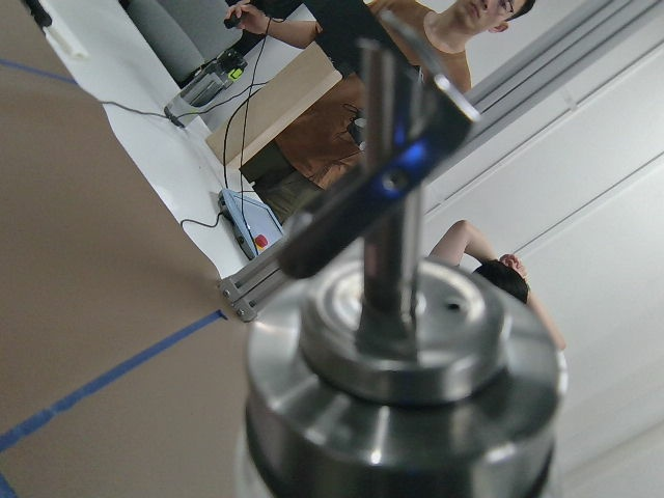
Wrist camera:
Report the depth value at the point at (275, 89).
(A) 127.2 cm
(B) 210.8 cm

(A) 127.2 cm

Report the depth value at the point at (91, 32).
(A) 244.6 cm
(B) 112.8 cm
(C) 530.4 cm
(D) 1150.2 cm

(B) 112.8 cm

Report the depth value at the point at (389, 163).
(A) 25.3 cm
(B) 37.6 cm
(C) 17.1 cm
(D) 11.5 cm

(D) 11.5 cm

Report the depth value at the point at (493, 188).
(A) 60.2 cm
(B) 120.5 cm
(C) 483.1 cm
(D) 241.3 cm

(D) 241.3 cm

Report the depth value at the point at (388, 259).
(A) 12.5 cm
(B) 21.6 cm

(A) 12.5 cm

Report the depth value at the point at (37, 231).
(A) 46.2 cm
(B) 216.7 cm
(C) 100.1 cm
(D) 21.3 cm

(A) 46.2 cm

